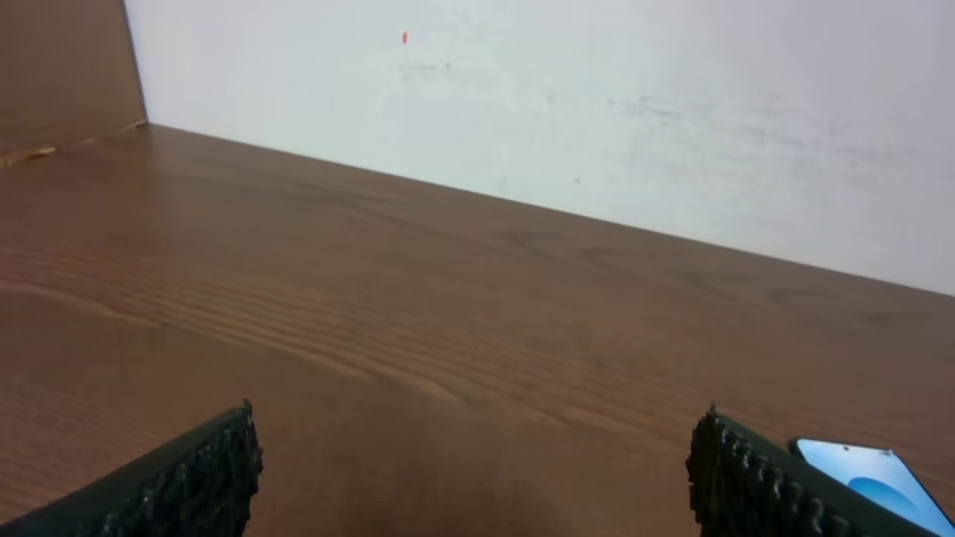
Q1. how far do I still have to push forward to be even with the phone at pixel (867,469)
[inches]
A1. 6.1 in

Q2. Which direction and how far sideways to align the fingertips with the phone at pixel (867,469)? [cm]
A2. Right: 25.4 cm

